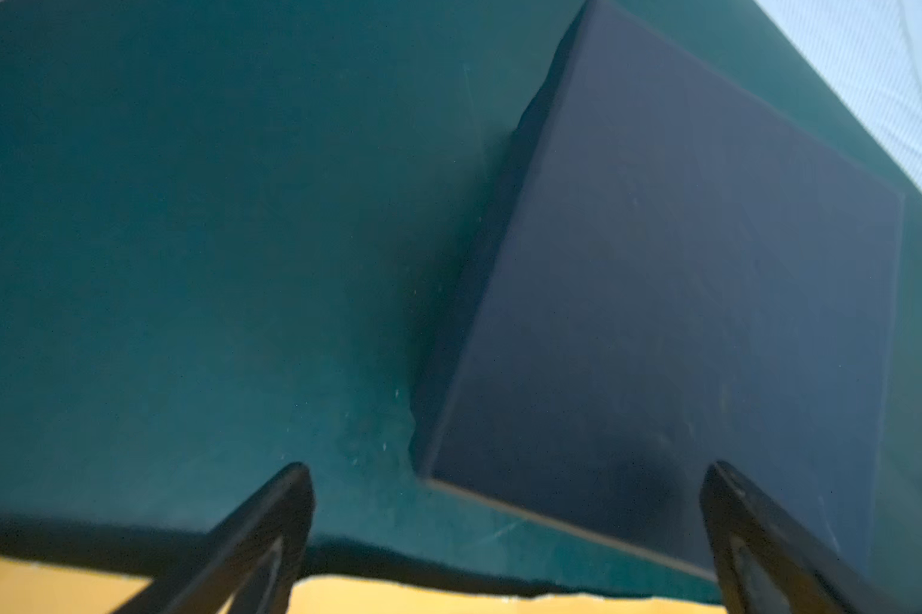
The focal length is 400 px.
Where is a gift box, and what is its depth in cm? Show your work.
Pixel: (683, 299)
Opposite edges: (612, 545), (780, 115)
Apparent span = sqrt((780 - 612)^2 + (545 - 115)^2) = 462 px
True span: about 13.0 cm
Depth = focal length * true span / apparent span = 400 * 13.0 / 462 = 11.3 cm
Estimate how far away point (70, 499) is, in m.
0.122
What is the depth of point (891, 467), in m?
0.221
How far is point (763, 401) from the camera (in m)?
0.110
